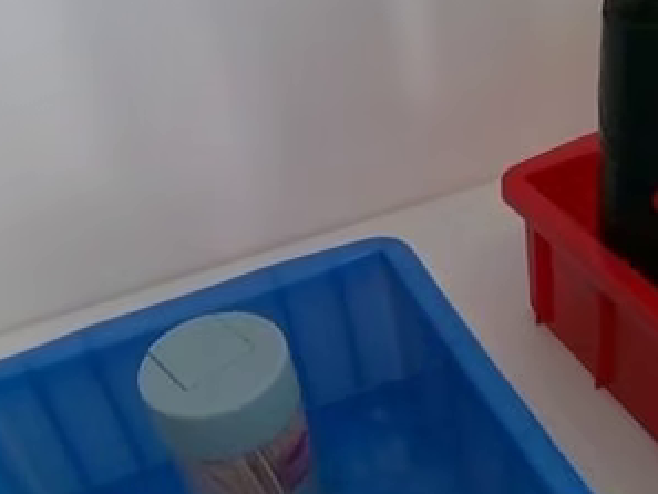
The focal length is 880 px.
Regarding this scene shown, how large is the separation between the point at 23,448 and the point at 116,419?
1.35 inches

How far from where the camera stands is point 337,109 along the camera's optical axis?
438 millimetres

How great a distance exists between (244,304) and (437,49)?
0.623ft

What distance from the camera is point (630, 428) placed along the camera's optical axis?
0.334 m

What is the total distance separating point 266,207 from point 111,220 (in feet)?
0.257

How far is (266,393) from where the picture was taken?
0.851 feet

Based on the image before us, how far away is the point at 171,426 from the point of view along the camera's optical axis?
0.258 meters

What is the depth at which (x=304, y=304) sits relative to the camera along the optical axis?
1.090 ft

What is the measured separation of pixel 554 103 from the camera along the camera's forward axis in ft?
1.568

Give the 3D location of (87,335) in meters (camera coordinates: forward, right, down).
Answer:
(0.311, -0.086, 0.032)

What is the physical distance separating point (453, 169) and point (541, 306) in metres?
0.124

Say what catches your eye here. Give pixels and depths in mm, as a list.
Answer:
- blue box (484, 477): 285 mm

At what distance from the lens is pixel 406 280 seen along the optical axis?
1.043 ft

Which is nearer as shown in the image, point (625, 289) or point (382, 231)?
point (625, 289)

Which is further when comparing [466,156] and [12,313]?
[466,156]

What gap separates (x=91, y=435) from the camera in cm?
32.7

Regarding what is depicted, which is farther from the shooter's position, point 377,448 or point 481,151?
point 481,151

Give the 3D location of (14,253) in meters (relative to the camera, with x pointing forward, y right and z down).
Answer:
(0.419, -0.150, 0.003)
